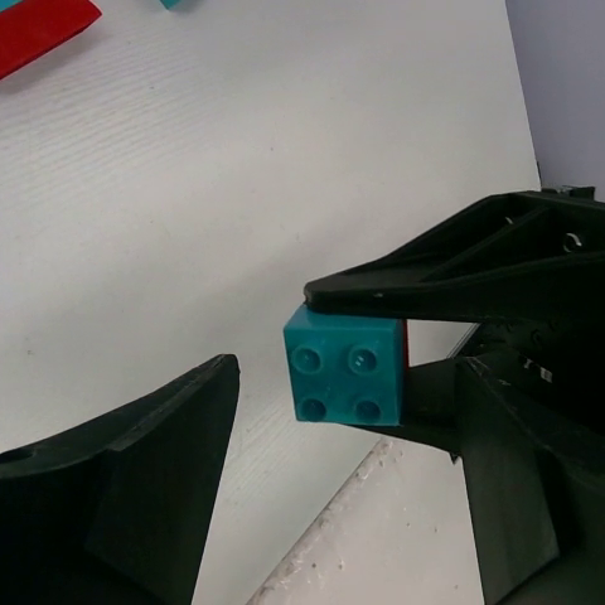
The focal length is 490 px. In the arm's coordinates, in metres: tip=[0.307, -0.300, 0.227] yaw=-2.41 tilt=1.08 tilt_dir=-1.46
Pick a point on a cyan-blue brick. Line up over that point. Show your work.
Cyan-blue brick: pixel (347, 359)
Spot straight below the gripper: (342, 366)
Gap right in the picture ≈ -0.008 m
Gap up in the picture ≈ 0.005 m
Picture right, in the arm's axes = (cos(yaw), sin(yaw)) = (cos(-2.41), sin(-2.41)) = (-0.744, -0.668)
Picture up, in the arm's axes = (-sin(yaw), cos(yaw)) = (0.668, -0.744)
Move = gap right × picture right + gap up × picture up = -0.008 × (-0.744, -0.668) + 0.005 × (0.668, -0.744) = (0.009, 0.002) m
Goal = tip + move = (0.307, -0.300) + (0.009, 0.002) = (0.316, -0.298) m
Length of the move = √(0.009² + 0.002²) = 0.009 m
Lined up before moving (within 0.02 m)? 0.009 < 0.02, so yes
